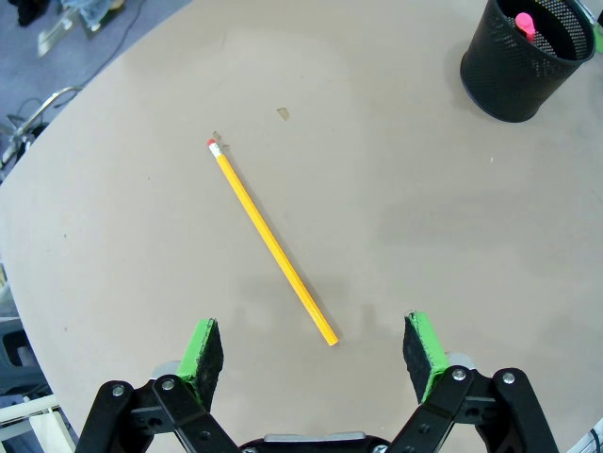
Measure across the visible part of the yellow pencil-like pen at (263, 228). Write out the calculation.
Real size ≈ 18.5 cm
Edge pixels: (209, 140), (334, 344)
Apparent size = sqrt((334 - 209)^2 + (344 - 140)^2) = 239 px
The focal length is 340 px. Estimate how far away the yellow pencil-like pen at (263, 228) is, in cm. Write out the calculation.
Distance from the camera = focal length * real size / apparent size = 340 * 18.5 / 239 = 26.3 cm
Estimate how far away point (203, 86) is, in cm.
27.9
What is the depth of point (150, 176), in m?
0.278
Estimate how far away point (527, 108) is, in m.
0.209
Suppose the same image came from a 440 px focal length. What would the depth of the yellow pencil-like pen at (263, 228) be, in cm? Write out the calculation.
Distance from the camera = focal length * real size / apparent size = 440 * 18.5 / 239 = 34.1 cm
